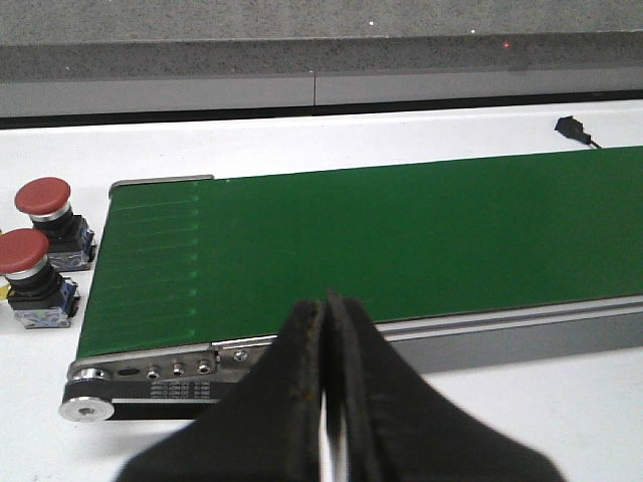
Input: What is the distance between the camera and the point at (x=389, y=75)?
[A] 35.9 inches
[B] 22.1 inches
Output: B
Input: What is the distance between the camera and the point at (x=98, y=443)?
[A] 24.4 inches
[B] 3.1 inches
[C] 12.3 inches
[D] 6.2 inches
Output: C
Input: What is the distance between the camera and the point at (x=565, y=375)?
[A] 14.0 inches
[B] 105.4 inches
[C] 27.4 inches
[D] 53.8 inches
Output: A
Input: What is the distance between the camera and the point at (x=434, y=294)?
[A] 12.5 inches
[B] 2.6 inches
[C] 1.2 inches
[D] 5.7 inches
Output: A
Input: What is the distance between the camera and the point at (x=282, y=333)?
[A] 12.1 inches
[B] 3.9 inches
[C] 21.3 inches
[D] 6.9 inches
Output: B
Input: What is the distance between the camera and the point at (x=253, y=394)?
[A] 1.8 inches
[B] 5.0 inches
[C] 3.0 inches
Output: C
